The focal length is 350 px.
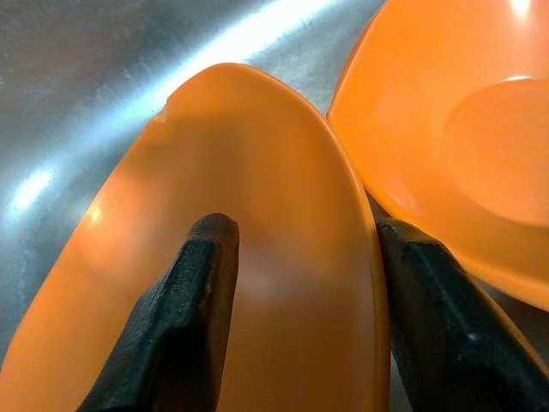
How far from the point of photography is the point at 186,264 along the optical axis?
0.068 m

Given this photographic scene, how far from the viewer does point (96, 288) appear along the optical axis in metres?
0.205

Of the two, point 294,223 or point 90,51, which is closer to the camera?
point 294,223

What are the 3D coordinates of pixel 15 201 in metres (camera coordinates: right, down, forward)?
(-0.168, 0.000, 0.219)

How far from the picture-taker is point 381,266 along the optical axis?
85 millimetres

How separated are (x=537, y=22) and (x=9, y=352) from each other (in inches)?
13.19

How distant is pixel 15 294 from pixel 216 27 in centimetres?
21.1

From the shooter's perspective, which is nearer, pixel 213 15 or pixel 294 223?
pixel 294 223

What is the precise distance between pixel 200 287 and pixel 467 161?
15.1 centimetres

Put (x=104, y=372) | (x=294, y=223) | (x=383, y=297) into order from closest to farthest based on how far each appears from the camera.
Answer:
1. (x=104, y=372)
2. (x=383, y=297)
3. (x=294, y=223)

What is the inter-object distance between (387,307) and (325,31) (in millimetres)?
191

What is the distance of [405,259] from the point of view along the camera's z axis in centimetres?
7.5

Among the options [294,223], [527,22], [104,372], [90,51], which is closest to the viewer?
[104,372]

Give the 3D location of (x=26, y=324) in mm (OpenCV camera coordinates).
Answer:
(-147, 72, 200)

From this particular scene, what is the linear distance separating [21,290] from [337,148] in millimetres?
217

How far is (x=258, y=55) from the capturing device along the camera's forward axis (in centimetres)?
22.8

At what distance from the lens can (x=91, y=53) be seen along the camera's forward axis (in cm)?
21.0

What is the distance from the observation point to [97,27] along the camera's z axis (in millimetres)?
203

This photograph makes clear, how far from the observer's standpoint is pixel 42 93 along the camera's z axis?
211 millimetres

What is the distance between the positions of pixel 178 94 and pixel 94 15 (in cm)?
6.8

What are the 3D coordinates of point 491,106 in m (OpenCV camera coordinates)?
(0.109, -0.048, 0.170)

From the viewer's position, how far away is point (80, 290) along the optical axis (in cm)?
20.8

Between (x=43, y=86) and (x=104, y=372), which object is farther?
(x=43, y=86)
